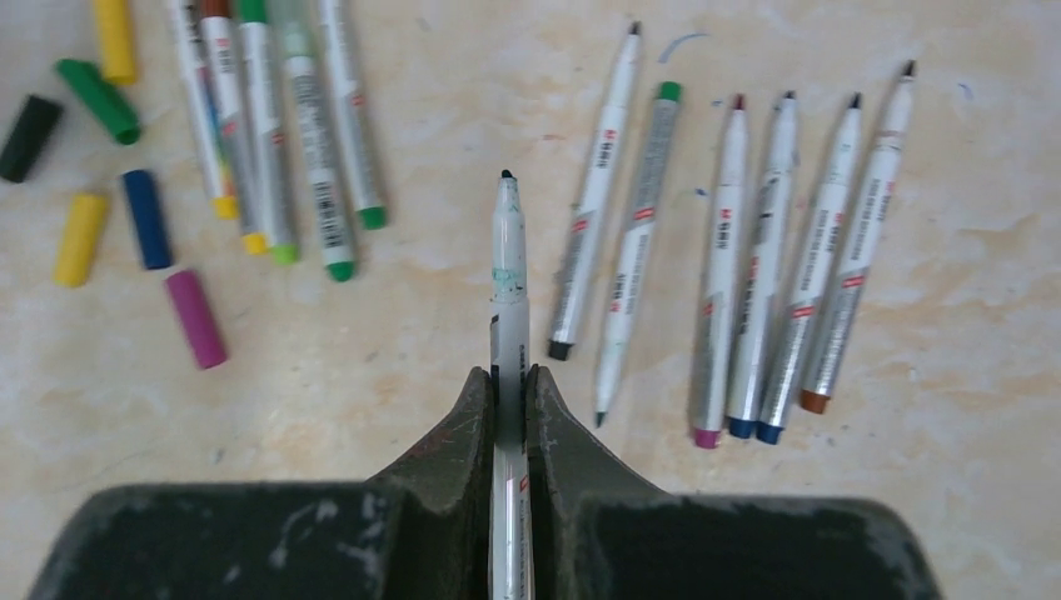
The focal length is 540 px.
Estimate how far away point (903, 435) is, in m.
0.205
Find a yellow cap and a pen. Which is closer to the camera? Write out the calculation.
Yellow cap: at (86, 219), depth ≈ 23.1 cm
Pen: at (886, 155), depth ≈ 19.6 cm
Comparison: 19.6 < 23.1
Closer: pen
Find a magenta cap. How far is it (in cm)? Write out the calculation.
Pixel: (182, 284)
Edges: (178, 272), (214, 365)
Span in pixels = sqrt((214 - 178)^2 + (365 - 272)^2) = 100 px
True span ≈ 4.2 cm
Distance = focal length * true span / span in pixels = 540 * 4.2 / 100 = 22.7 cm
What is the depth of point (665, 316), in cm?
21.4
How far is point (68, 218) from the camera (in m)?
0.241
